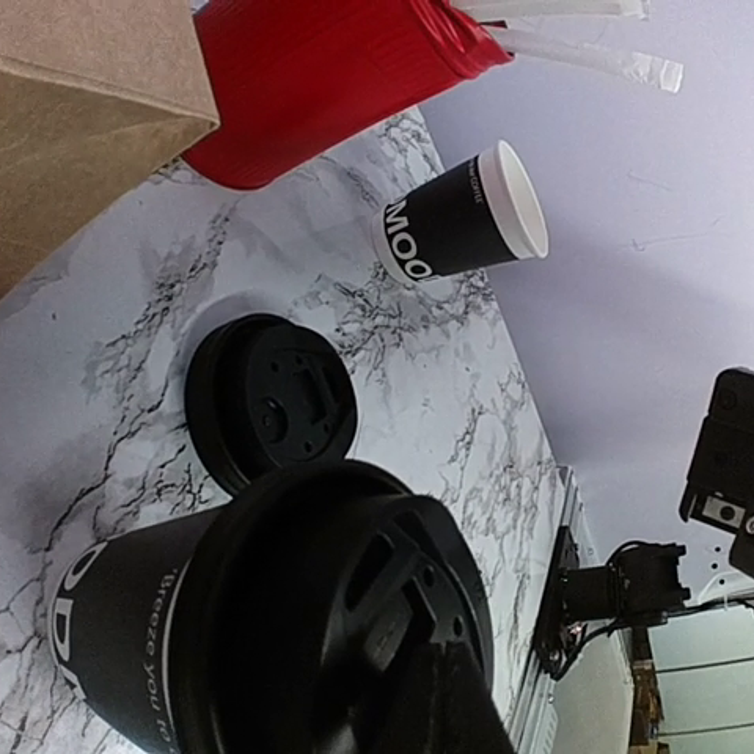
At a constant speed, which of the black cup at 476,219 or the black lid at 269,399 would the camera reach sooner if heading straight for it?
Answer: the black lid
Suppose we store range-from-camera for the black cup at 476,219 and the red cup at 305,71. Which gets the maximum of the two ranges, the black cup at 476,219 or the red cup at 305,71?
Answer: the black cup
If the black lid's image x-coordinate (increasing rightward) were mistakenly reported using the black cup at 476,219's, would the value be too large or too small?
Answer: too large
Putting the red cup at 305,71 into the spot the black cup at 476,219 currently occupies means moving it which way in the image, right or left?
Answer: right
